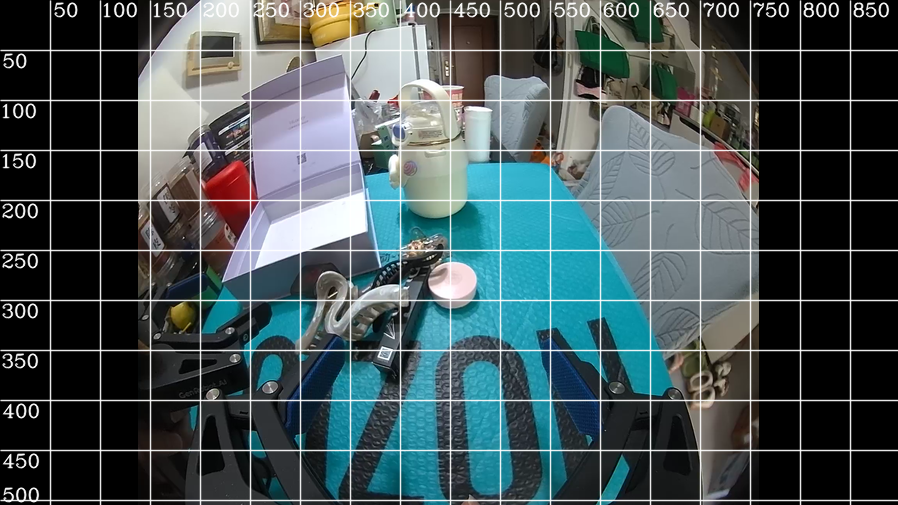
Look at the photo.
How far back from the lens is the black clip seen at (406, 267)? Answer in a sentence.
I'd say 24.1 centimetres.

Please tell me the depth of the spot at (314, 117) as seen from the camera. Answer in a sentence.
The spot at (314, 117) sits about 34.5 centimetres away.

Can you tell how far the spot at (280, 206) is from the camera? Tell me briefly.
Around 37.6 centimetres.

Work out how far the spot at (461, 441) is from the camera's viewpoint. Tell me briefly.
Somewhere near 15.4 centimetres.

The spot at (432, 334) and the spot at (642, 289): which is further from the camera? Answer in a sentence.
It's the spot at (642, 289).

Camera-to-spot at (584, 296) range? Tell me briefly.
Close to 23.7 centimetres.

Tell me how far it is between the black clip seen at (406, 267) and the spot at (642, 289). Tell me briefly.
Best guess: 33.9 centimetres.

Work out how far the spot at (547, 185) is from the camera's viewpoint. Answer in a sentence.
I'd estimate 39.0 centimetres.

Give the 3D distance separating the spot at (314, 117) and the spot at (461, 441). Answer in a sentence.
It's about 53.5 centimetres.

